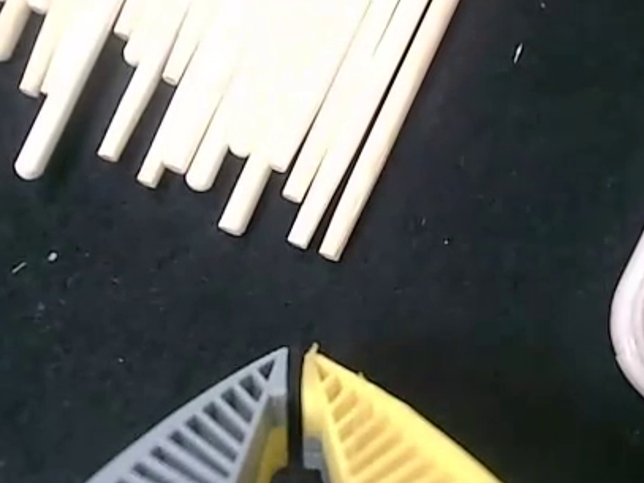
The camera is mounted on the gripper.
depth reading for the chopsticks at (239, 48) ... 0.17 m
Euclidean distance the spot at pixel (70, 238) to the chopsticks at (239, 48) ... 0.06 m
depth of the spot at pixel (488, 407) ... 0.15 m
